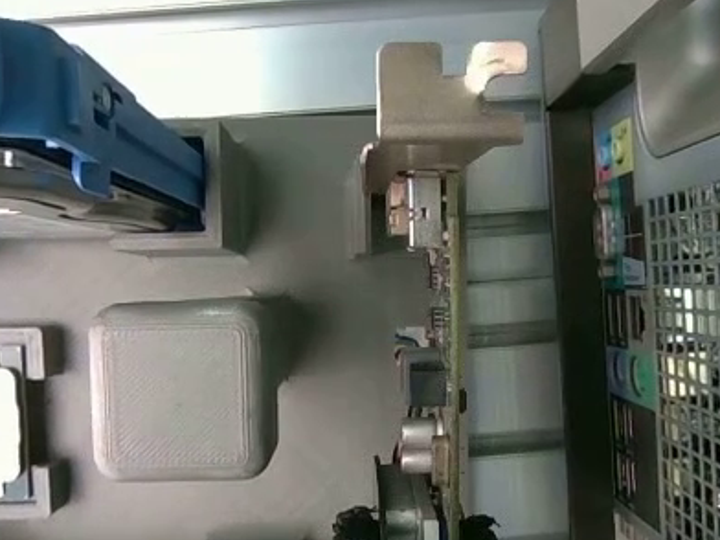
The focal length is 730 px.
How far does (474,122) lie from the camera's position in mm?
131

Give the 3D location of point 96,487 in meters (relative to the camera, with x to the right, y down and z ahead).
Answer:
(-0.094, 0.078, 0.254)

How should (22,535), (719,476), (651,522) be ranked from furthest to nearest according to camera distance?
(22,535), (651,522), (719,476)

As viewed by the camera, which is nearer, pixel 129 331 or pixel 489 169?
pixel 129 331

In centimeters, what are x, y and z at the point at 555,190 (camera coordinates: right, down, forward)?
(6.6, -2.7, 24.4)

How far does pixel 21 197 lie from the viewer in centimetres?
13.1

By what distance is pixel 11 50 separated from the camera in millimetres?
99

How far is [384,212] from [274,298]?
0.061 meters

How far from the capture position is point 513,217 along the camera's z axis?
0.261m

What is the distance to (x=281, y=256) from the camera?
257 mm

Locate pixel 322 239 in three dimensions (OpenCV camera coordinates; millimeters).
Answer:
(-13, -10, 257)

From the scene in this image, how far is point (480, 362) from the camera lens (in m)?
0.262

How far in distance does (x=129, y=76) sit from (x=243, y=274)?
82 millimetres

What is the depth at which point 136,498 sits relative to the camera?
0.255 metres

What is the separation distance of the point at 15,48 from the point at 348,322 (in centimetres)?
17.0

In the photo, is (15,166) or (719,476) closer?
(15,166)

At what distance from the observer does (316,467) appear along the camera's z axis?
0.256 meters

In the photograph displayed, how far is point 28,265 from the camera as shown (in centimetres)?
25.5

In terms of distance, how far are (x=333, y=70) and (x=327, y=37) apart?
12mm

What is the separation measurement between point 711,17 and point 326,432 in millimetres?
175

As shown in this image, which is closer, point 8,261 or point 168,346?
point 168,346

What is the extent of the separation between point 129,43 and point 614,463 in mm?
225

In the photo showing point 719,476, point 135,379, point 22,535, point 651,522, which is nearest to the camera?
point 135,379
